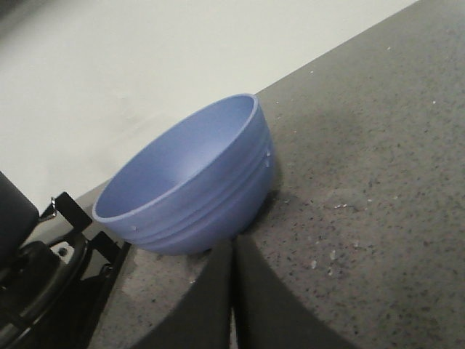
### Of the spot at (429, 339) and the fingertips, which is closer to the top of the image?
The fingertips are nearer the top of the image than the spot at (429, 339).

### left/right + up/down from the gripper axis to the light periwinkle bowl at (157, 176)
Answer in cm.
Move the gripper 7.0 centimetres left and 5.3 centimetres down.

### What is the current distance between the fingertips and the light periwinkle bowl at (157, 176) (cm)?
Estimated at 22.6 centimetres.

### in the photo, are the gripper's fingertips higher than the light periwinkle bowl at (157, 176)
No.

